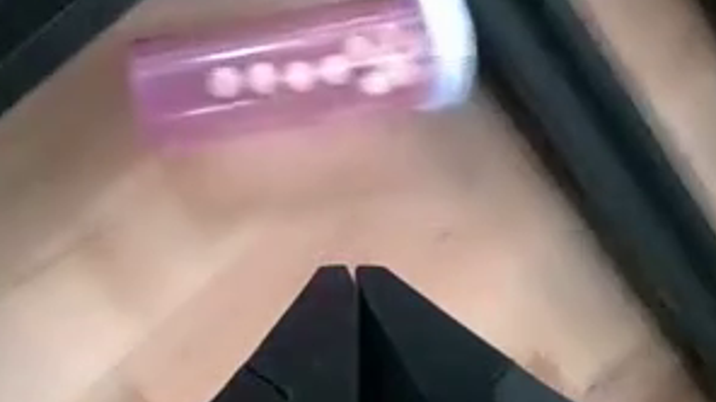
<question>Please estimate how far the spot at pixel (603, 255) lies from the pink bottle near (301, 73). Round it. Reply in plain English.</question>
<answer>~9 centimeters</answer>
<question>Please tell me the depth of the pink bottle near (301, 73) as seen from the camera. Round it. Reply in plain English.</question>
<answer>15 centimeters from the camera.</answer>
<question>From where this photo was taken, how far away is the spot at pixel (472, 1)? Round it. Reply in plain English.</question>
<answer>I'd estimate 16 centimeters.</answer>
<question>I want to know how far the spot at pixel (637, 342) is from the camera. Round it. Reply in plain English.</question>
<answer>It's roughly 21 centimeters from the lens.</answer>
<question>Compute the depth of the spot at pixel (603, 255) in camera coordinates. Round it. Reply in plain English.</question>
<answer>Approximately 20 centimeters.</answer>
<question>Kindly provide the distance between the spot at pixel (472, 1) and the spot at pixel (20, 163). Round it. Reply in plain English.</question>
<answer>I'd say 9 centimeters.</answer>
